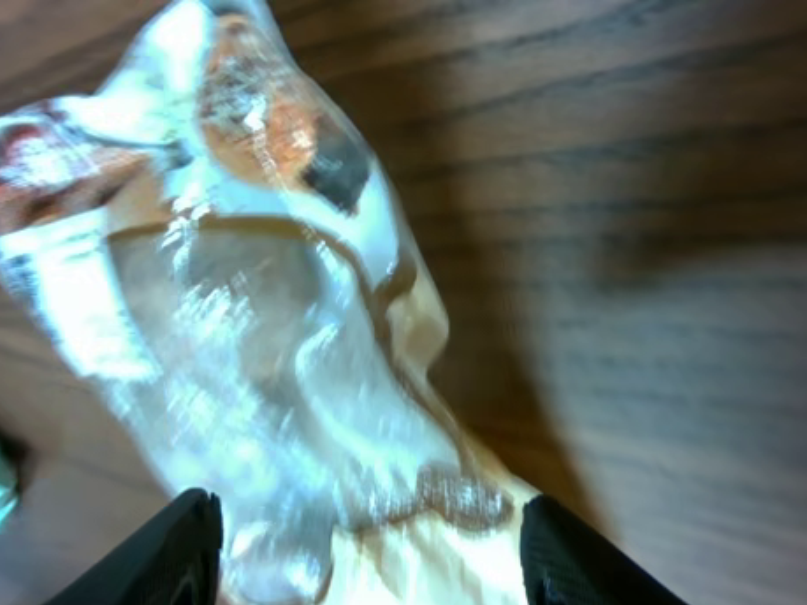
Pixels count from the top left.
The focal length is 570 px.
| gripper-frame offset to the packet at pixel x=174, y=201 | left by 4.1 cm; up by 4.5 cm; forward by 3.8 cm |
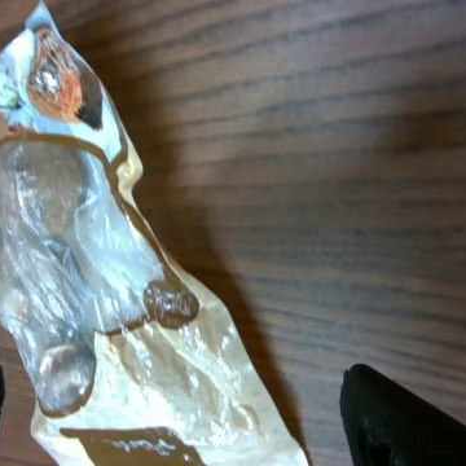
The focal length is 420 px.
| gripper-frame offset to the packet | left by 6.2 cm; up by 2.9 cm; forward by 8.3 cm |
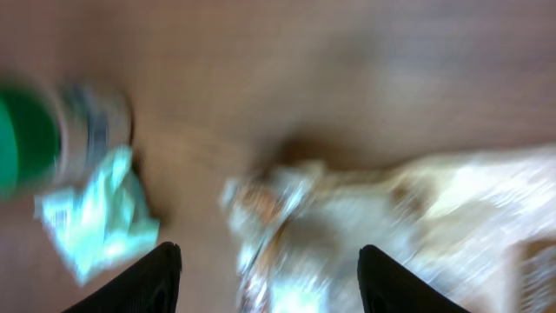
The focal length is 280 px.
| gripper-frame offset to the green lid | left by 13.0 cm; up by 2.0 cm; forward by 6.6 cm |
